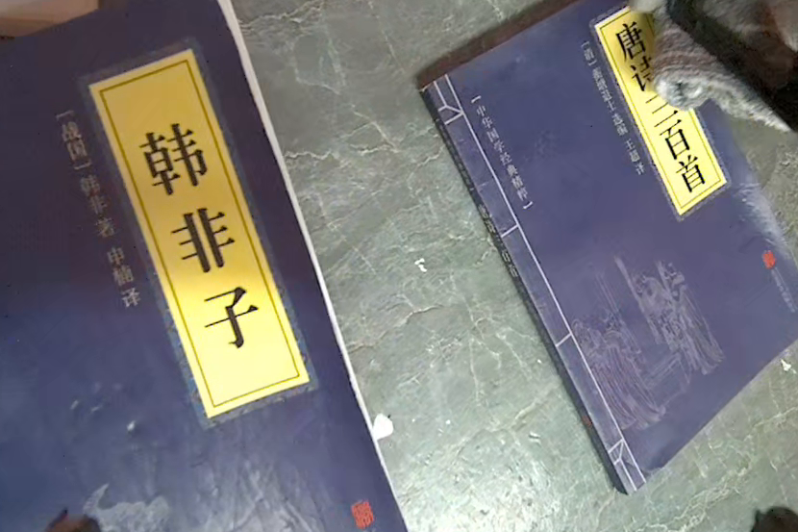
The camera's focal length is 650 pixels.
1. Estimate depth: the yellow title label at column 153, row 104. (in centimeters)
Close to 17.0 cm.
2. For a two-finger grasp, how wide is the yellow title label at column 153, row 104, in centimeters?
Around 2.9 cm across.
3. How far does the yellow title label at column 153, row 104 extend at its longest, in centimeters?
Around 8.9 cm long.
